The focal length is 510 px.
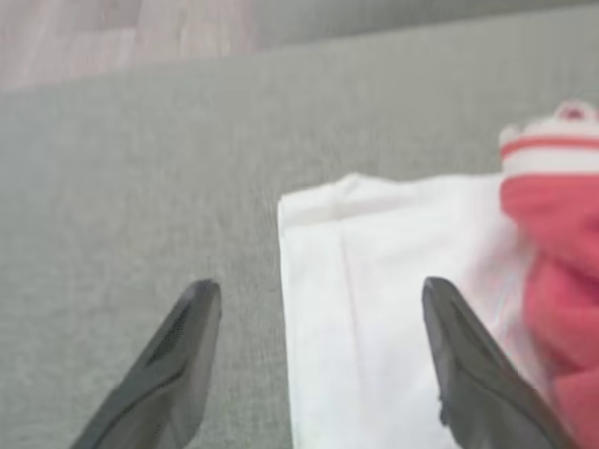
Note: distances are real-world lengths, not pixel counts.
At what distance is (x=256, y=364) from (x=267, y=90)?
0.13 m

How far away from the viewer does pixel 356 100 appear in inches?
8.29

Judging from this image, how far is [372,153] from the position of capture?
0.606 feet

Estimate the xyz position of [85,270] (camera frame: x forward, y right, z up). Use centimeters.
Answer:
(15.9, -6.6, -1.4)

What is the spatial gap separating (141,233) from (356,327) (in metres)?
0.08

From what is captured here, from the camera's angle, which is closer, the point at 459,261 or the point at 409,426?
the point at 409,426

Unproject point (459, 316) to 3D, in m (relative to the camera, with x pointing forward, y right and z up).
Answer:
(0.092, 0.030, -0.017)

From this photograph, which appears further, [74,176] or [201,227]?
[74,176]

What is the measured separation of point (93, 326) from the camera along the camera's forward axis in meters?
0.14

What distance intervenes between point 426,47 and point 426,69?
0.02 metres

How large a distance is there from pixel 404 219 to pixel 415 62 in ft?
0.34

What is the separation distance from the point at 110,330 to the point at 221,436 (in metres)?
0.05

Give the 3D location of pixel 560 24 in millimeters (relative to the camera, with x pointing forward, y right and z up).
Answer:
(246, 127, 98)

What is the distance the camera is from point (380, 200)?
0.530ft

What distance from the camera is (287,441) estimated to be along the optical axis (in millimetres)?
118

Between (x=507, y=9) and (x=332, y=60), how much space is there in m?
0.23

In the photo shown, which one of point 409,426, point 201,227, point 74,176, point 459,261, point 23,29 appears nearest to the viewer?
point 409,426

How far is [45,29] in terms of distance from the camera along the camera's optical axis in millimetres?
1031

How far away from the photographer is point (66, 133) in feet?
0.70

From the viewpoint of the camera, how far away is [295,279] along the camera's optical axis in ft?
0.48

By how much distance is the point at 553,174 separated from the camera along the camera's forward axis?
126 millimetres

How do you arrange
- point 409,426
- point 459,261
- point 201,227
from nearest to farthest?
point 409,426 → point 459,261 → point 201,227

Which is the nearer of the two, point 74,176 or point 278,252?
point 278,252
